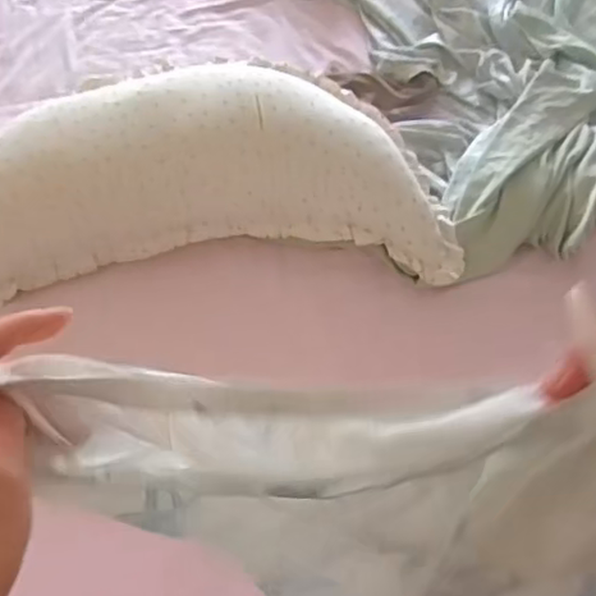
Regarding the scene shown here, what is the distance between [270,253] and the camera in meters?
1.09

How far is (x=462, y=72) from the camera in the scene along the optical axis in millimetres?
1211

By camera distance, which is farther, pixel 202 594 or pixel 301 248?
pixel 301 248

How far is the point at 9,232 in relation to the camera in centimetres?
105.3

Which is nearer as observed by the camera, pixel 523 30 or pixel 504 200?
pixel 504 200

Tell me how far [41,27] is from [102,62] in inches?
5.91

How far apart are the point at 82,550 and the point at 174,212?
18.46 inches

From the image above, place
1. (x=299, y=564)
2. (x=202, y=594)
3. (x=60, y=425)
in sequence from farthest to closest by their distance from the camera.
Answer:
(x=202, y=594) > (x=299, y=564) > (x=60, y=425)

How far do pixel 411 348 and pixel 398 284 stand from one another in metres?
0.09

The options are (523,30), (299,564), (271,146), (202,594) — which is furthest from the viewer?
(523,30)

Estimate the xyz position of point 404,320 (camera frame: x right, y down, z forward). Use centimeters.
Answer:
(15.4, 3.4, 102.6)

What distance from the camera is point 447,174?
1.11m

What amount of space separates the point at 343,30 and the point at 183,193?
1.585 feet

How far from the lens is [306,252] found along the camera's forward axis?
1081 millimetres

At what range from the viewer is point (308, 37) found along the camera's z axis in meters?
1.31

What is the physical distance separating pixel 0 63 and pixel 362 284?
77.1cm

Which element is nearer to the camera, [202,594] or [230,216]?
[202,594]

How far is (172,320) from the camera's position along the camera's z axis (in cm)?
107.5

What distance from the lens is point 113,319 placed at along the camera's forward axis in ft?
3.50

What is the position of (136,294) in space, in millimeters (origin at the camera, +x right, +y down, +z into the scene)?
(-236, -2, 1079)

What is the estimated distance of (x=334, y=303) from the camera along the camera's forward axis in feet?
3.46

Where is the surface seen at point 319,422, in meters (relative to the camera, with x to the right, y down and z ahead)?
(0.009, 0.055, 0.309)

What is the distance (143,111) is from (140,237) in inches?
6.71
